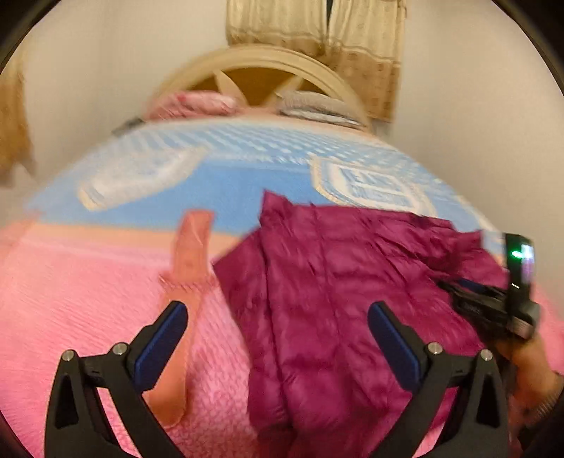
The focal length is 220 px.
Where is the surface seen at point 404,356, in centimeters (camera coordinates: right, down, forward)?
(4.9, 4.5, 6.3)

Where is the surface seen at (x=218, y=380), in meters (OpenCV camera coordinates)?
(-0.048, 0.117, 0.148)

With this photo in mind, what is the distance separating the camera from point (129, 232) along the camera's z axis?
267 mm

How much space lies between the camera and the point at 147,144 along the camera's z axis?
605 mm

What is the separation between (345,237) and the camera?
0.849 ft

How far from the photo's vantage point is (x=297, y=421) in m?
0.108

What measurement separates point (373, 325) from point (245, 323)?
11.6cm

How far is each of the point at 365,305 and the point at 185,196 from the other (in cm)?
32.1

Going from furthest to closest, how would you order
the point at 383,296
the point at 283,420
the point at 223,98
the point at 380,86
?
the point at 380,86 > the point at 223,98 > the point at 383,296 > the point at 283,420

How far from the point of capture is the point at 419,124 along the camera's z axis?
1507 millimetres

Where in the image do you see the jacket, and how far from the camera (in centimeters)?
(335, 282), 21.0 centimeters

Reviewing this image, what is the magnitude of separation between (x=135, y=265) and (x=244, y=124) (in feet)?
2.798

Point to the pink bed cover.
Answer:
[88, 299]

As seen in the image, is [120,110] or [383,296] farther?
[120,110]

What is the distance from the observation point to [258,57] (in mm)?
1178

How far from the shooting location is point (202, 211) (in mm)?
319

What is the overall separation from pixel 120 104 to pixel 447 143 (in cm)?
282.4

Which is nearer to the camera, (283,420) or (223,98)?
(283,420)

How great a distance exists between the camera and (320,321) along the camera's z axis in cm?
17.1
